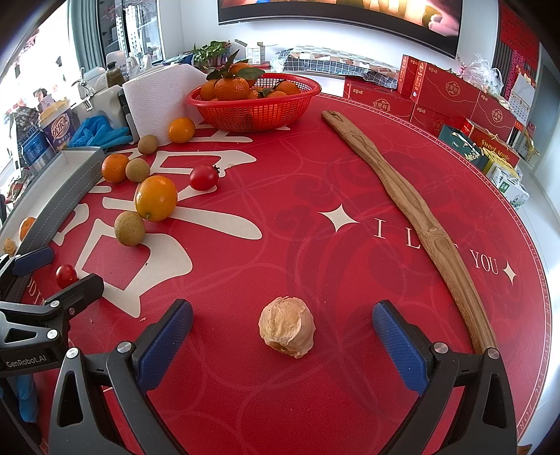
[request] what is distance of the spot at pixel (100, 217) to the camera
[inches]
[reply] Looks like 6.1 inches.
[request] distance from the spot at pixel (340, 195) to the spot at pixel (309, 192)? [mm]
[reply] Estimated: 25 millimeters.
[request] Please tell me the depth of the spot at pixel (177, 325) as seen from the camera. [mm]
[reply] Somewhere near 87 millimeters.
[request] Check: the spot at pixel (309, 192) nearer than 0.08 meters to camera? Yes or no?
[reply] No
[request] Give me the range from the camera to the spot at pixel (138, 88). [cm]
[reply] Somewhere near 15.8 centimeters.
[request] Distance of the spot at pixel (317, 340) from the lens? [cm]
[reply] Close to 10.2 centimeters.
